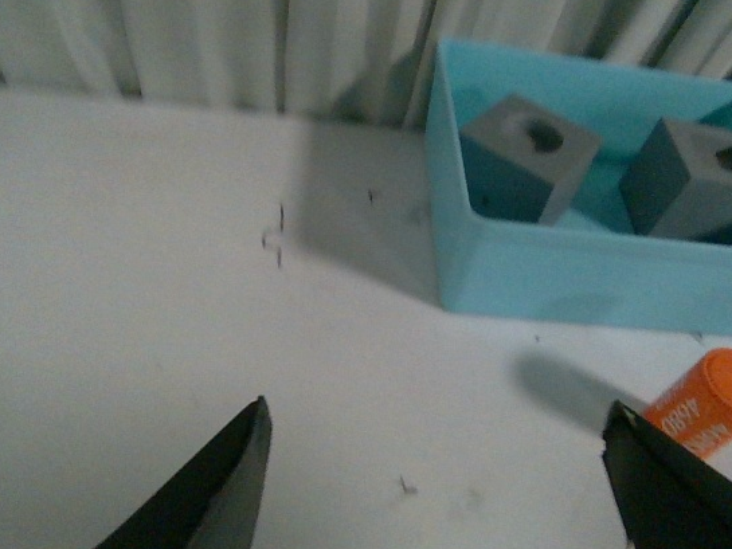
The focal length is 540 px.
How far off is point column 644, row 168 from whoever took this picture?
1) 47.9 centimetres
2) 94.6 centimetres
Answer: 1)
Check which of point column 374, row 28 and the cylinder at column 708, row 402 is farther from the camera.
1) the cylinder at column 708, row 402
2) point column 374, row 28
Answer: 2)
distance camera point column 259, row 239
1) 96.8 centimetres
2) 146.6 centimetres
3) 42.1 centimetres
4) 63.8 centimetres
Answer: 3)
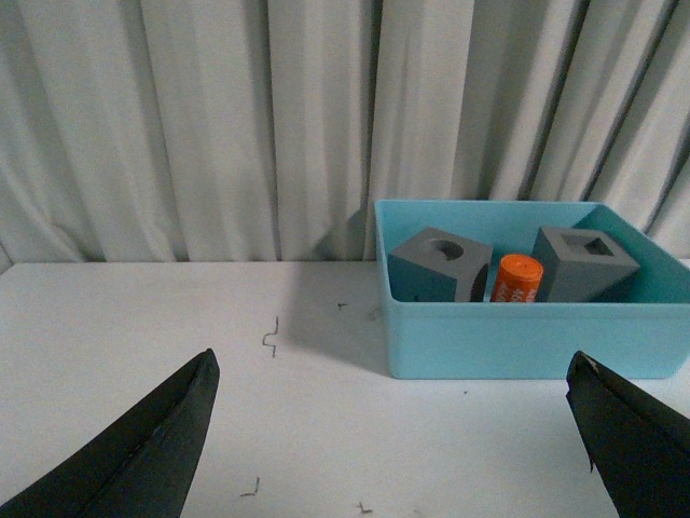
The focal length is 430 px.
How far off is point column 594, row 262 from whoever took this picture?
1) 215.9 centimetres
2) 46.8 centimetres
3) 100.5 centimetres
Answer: 2)
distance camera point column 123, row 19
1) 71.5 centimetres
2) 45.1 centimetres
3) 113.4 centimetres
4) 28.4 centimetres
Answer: 2)
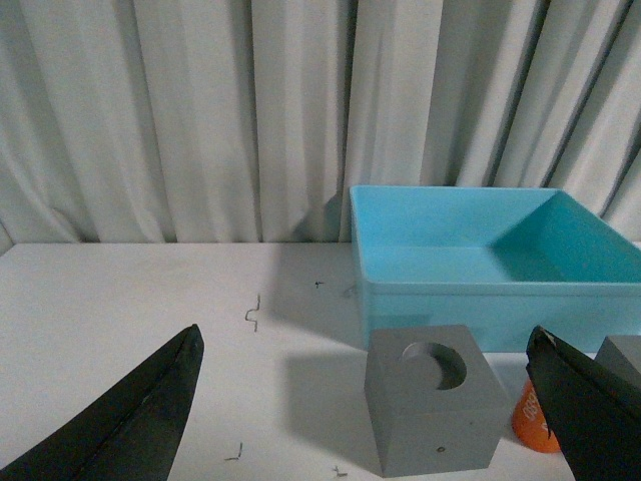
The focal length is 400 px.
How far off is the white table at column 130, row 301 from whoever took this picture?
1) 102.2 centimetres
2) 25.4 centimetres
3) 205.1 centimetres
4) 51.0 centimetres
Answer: 4)
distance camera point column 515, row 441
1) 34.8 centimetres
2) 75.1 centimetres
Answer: 1)
